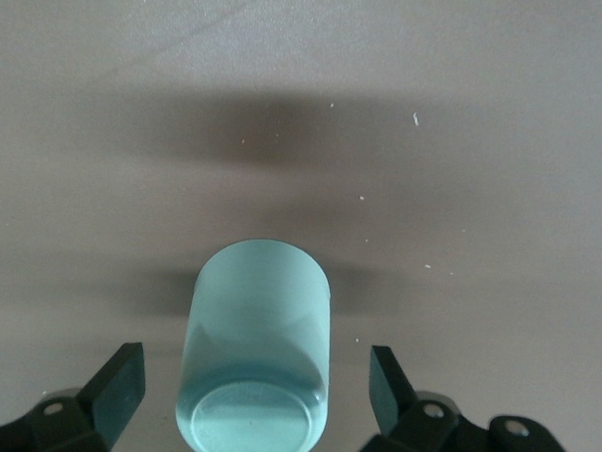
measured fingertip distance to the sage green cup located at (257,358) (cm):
3
